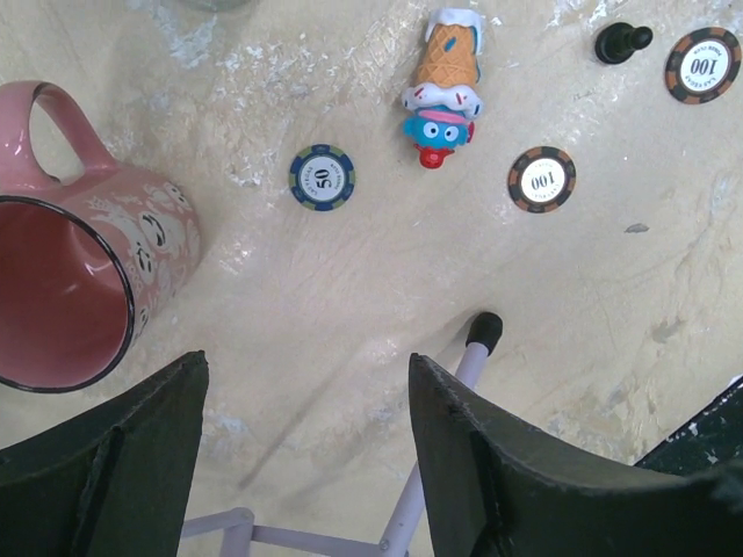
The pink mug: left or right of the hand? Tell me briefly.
Left, as far as I can tell.
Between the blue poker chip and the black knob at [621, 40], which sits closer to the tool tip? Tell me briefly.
I'd say the blue poker chip.
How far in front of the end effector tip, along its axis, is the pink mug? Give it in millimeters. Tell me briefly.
About 98 mm along the axis.
